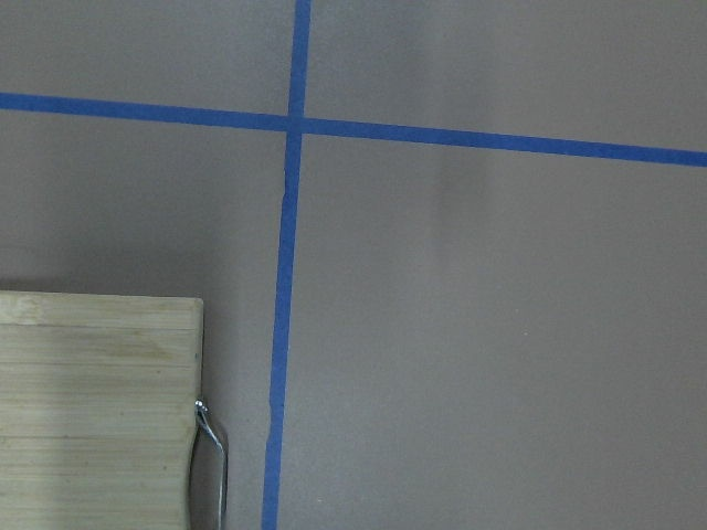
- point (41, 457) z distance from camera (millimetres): 305
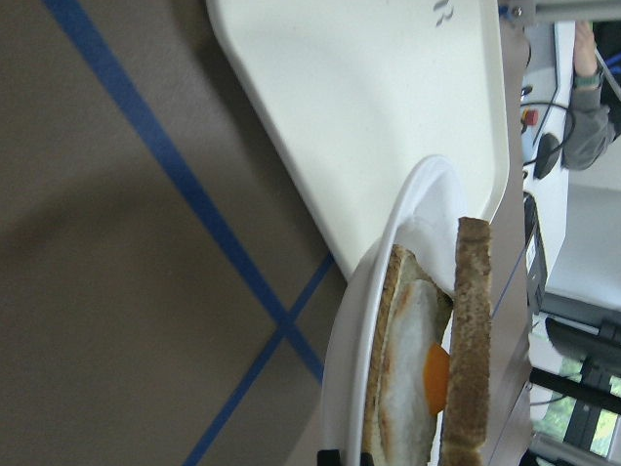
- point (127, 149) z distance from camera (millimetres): 173
